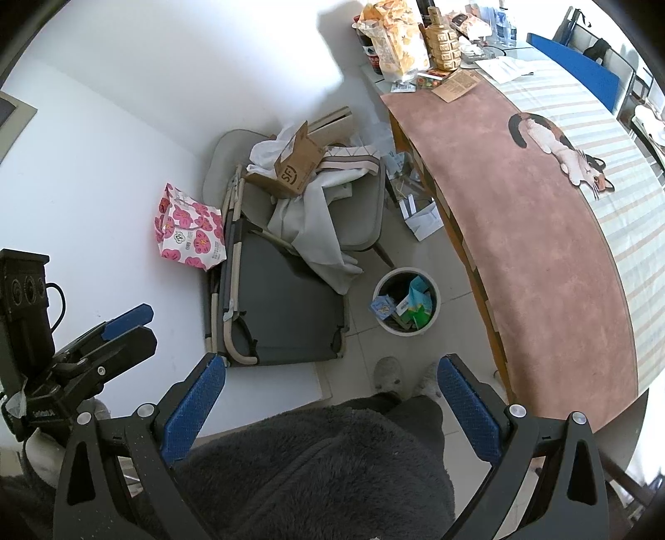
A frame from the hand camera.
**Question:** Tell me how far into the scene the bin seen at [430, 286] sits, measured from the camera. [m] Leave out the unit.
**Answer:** 0.884

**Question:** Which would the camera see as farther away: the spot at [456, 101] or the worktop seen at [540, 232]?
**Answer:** spot at [456, 101]

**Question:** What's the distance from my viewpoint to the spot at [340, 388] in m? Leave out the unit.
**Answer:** 1.182

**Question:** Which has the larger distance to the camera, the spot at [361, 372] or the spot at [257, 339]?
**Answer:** spot at [361, 372]

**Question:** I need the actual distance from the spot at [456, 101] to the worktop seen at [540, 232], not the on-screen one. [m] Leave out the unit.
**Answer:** 0.389

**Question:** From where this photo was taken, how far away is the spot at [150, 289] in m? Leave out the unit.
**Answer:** 0.539

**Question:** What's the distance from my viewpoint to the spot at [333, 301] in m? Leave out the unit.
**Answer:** 1.180

